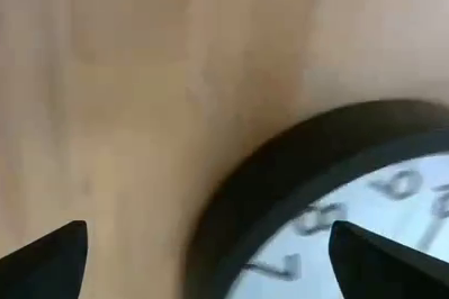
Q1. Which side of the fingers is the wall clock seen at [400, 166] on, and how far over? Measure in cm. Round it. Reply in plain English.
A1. To line the gripper up with the wall clock seen at [400, 166], it needs to move 8 centimetres right.

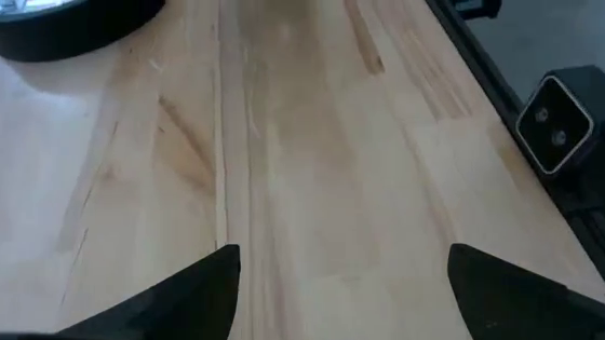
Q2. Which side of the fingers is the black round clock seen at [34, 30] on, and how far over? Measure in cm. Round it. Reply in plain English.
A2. To line the gripper up with the black round clock seen at [34, 30], it needs to move 26 centimetres left.

